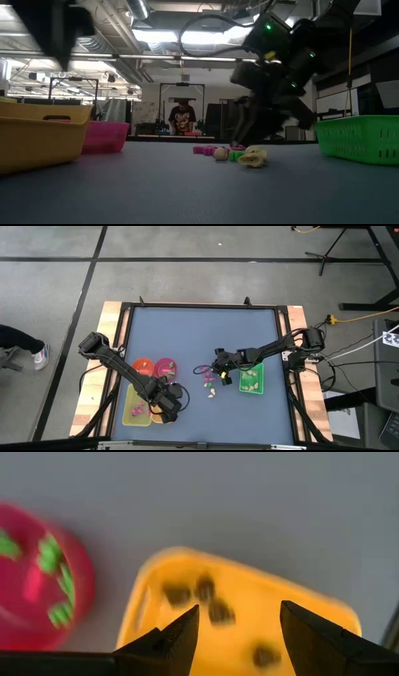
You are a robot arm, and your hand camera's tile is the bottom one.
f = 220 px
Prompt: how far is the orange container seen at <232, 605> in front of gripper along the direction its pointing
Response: About 7.8 cm, forward only.

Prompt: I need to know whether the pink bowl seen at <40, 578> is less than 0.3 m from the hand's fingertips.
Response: Yes

